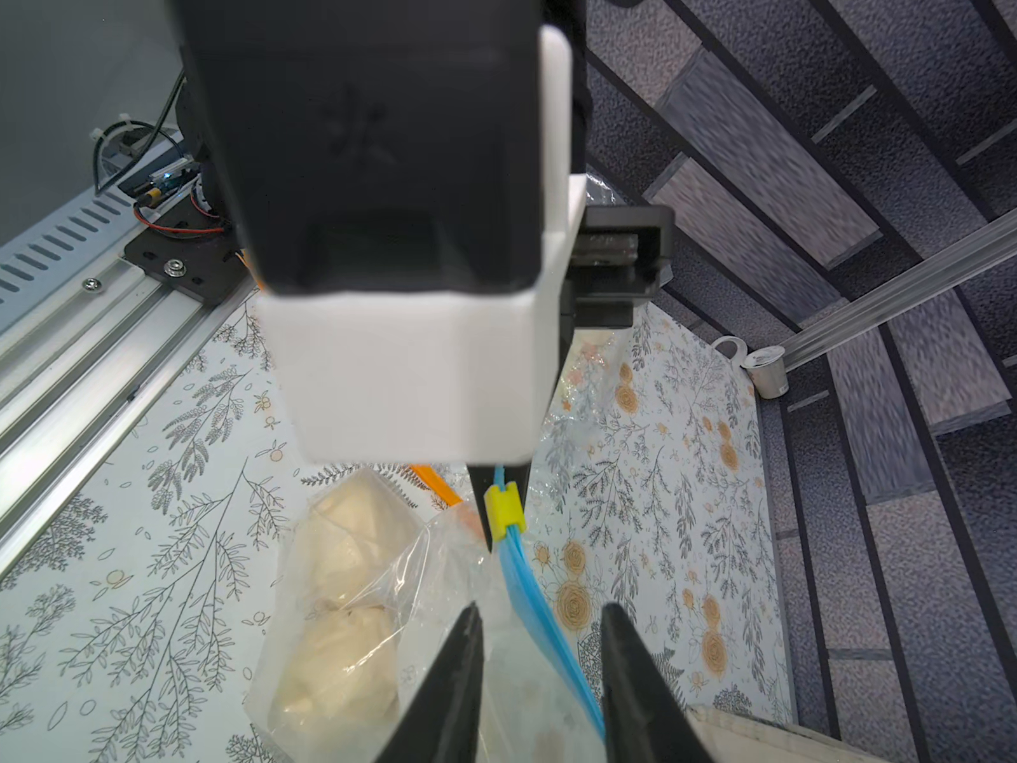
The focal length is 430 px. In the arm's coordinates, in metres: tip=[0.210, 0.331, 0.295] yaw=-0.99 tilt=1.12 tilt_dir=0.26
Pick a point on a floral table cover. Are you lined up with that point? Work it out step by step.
Floral table cover: at (100, 663)
Where the gripper would land, going straight down: (322, 653)
Offset right in the picture ~ -0.113 m
Offset up in the picture ~ -0.007 m
Picture right, in the arm's axes = (cos(yaw), sin(yaw)) = (cos(-0.99), sin(-0.99)) = (0.549, -0.836)
Picture up, in the arm's axes = (-sin(yaw), cos(yaw)) = (0.836, 0.549)
Move = offset right * picture right + offset up * picture up = -0.113 * (0.549, -0.836) + (-0.007) * (0.836, 0.549) = (-0.068, 0.091) m
Goal = tip + move = (0.210, 0.331) + (-0.068, 0.091) = (0.142, 0.422) m
Distance to move = sqrt((-0.068)**2 + 0.091**2) = 0.114 m
Lined up (within 0.02 m)? 0.114 >= 0.02, so no
